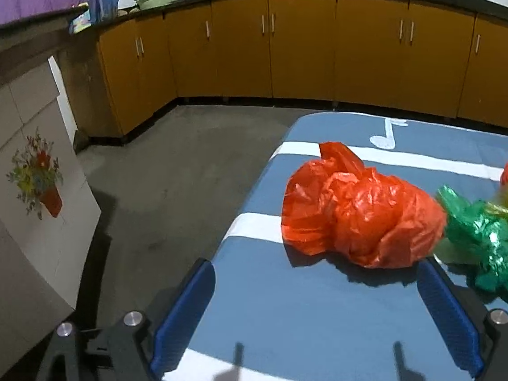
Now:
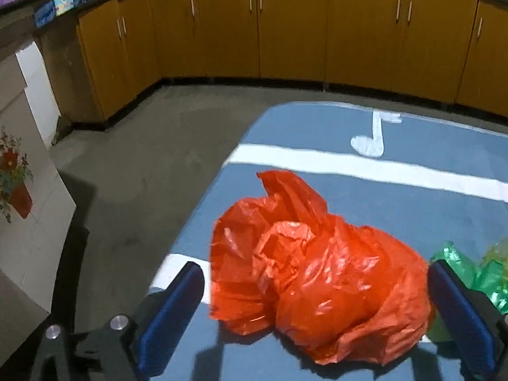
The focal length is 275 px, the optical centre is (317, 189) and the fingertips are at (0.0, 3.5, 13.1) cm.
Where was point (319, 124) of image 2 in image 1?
[342, 126]
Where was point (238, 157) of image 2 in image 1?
[284, 150]
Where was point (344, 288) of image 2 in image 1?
[381, 203]
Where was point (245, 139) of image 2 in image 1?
[287, 138]
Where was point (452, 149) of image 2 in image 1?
[448, 143]
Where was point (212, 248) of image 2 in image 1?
[285, 198]
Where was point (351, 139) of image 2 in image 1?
[370, 137]
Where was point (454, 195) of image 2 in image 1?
[451, 174]
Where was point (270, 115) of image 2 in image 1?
[302, 121]
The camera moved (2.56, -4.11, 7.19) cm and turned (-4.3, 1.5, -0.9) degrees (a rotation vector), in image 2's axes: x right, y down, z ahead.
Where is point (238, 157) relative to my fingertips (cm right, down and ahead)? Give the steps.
Match in image 1: (284, 150)
Lens distortion: small
Without the rotation = (284, 150) rotated by (4.3, -1.5, 0.9) degrees = (277, 128)
Parallax in x = 277 - 238 = 39 px
Pixels from centre = 277 - 317 = -40 px
Depth = (focal length * move right - pixels from centre * move ahead) / parallax = (275 * 2.56 - (-40) * 7.19) / 39 = (704 - (-287.6)) / 39 = 991.6 / 39 = 25.4 cm
Right of the camera ~ -7.6 cm
Down from the camera ~ -3.0 cm
Offset = (right, down, depth) - fingertips = (-7.6, -3.0, 25.4) - (0.0, 3.5, 13.1) = (-7.6, -6.5, 12.3) cm
Between the fingers? no
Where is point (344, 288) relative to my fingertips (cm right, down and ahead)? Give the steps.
Match in image 1: (381, 203)
Lens distortion: small
Without the rotation = (381, 203) rotated by (4.3, -1.5, 0.9) degrees = (373, 183)
Parallax in y = 183 - 288 = -105 px
Pixels from centre = 183 - 189 = -6 px
Depth = (focal length * move down - pixels from centre * move ahead) / parallax = (275 * (-4.11) - (-6) * 7.19) / (-105) = (-1130.25 - (-43.14)) / (-105) = -1087.11 / (-105) = 10.4 cm
Right of the camera ~ 1.1 cm
Down from the camera ~ 4.0 cm
Offset = (right, down, depth) - fingertips = (1.1, 4.0, 10.4) - (0.0, 3.5, 13.1) = (1.1, 0.5, -2.7) cm
Between the fingers? maybe
